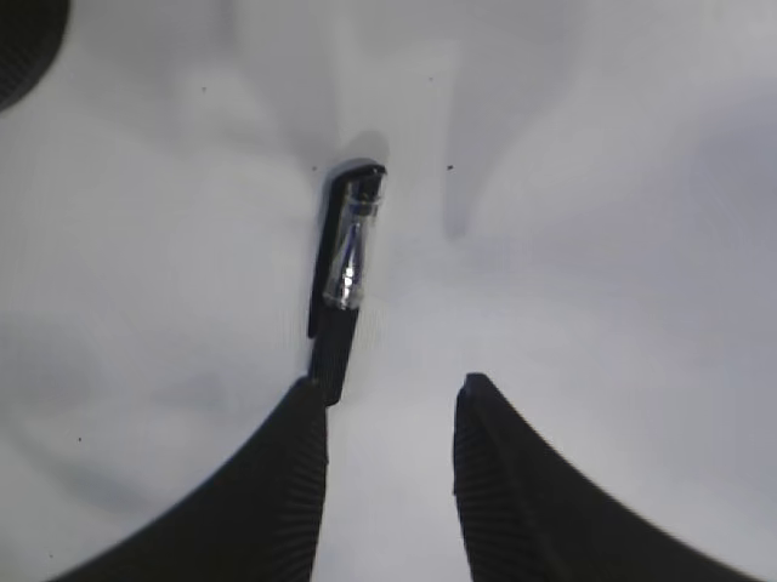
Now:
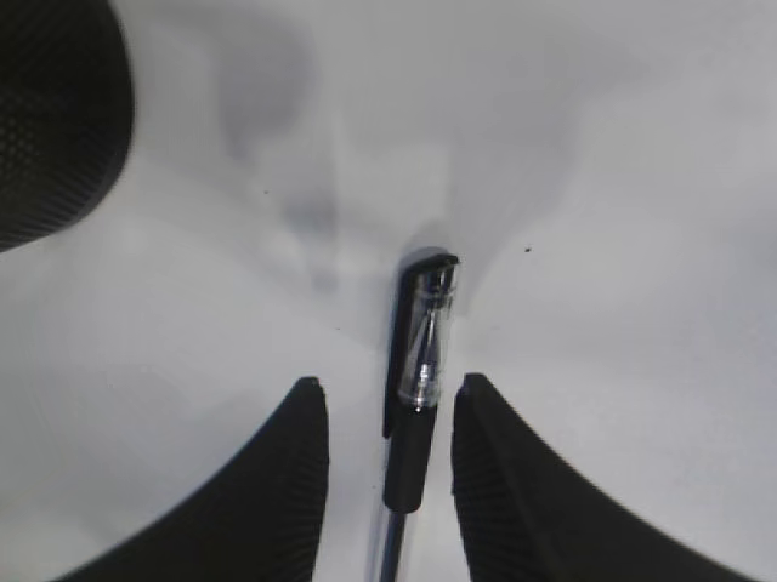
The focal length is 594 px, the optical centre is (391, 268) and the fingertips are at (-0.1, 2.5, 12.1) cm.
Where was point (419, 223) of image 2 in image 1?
[356, 133]
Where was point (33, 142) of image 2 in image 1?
out of view
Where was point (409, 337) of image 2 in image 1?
[336, 241]
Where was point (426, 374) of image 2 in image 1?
[350, 277]
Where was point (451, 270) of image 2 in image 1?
[378, 180]
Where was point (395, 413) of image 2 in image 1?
[319, 314]
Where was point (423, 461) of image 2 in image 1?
[343, 358]
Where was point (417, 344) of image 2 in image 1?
[342, 249]
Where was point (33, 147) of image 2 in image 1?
out of view
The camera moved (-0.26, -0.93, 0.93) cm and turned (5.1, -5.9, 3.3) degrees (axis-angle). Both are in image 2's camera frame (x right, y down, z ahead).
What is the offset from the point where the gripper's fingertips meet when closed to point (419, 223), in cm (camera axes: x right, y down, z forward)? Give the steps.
Match in image 1: (356, 133)
Lens distortion: small
Corrected for the turn = (356, 133) rotated by (-5.1, 5.9, -3.3) degrees = (411, 188)
Disparity in y = 188 - 223 = -35 px
Pixels from centre = 188 - 268 = -80 px
Depth = (focal length × move down - pixels from centre × move ahead) / disparity = (594 × (-0.93) - (-80) × 0.93) / (-35) = (-552.42 - (-74.4)) / (-35) = -478.02 / (-35) = 13.7 cm
Right of the camera = (x - centre x) × depth / focal length = (419 - 391) × 13.7 / 594 = 0.6 cm
Down from the camera = (y - centre y) × depth / focal length = (223 - 268) × 13.7 / 594 = -1.0 cm
Offset = (right, down, depth) - fingertips = (0.6, -1.0, 13.7) - (-0.1, 2.5, 12.1) = (0.7, -3.5, 1.6) cm
Between the fingers? no
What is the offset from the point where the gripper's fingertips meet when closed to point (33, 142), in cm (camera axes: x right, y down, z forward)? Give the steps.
Match in image 1: out of view, so can't triangulate
Depth by eye ≈ 11.4 cm
Right of the camera = (x - centre x) × depth / focal length = (33 - 391) × 11.4 / 594 = -6.9 cm
Down from the camera = (y - centre y) × depth / focal length = (142 - 268) × 11.4 / 594 = -2.4 cm
Offset = (right, down, depth) - fingertips = (-6.9, -2.4, 11.4) - (-0.1, 2.5, 12.1) = (-6.8, -4.9, -0.7) cm
Between the fingers? no
